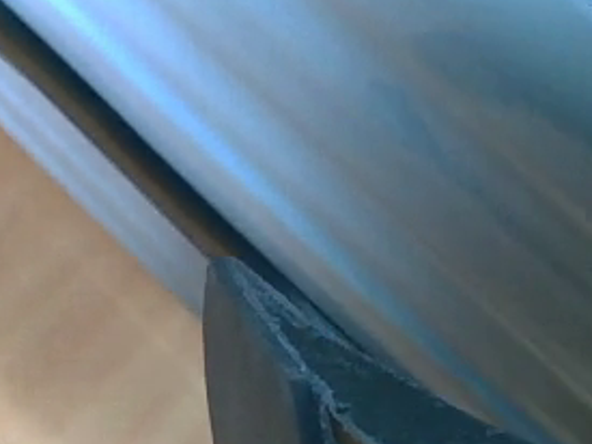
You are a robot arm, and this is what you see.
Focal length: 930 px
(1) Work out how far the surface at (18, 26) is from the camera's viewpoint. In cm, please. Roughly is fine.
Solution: 18 cm
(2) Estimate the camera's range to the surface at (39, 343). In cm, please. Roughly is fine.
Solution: 31 cm
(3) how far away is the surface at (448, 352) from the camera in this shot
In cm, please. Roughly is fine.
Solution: 18 cm
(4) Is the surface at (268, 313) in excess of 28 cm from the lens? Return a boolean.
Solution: false
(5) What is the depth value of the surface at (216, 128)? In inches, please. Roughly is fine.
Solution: 7 in
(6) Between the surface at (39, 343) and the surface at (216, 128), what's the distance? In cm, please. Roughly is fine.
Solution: 16 cm
